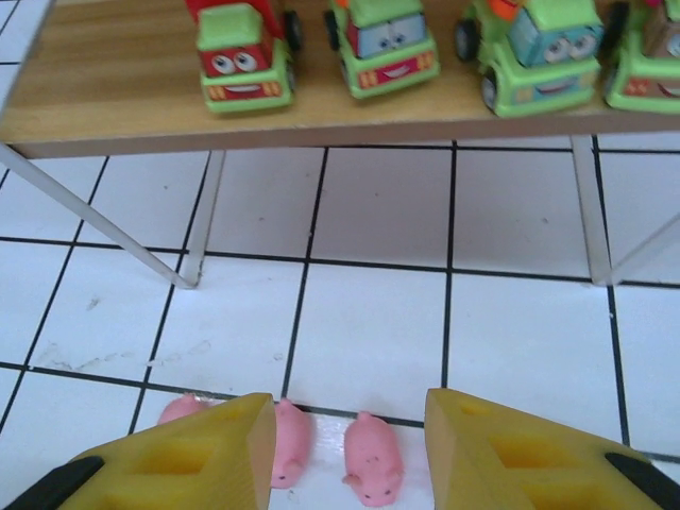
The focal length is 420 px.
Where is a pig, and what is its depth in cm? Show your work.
Position in the image: (374, 464)
Edges: (346, 458), (402, 459)
Span in pixels = sqrt((402 - 346)^2 + (459 - 458)^2) = 56 px
True span ≈ 3.1 cm
Depth = focal length * true span / span in pixels = 420 * 3.1 / 56 = 23.2 cm
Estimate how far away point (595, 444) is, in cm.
6.5
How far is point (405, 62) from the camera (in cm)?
13.0
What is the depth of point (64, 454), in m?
0.278
